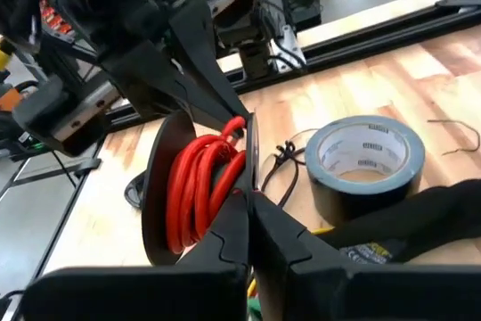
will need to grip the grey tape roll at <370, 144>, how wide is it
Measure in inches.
Probably around 4.1in.

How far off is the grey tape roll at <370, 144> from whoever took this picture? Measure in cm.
Depth: 31.6cm.

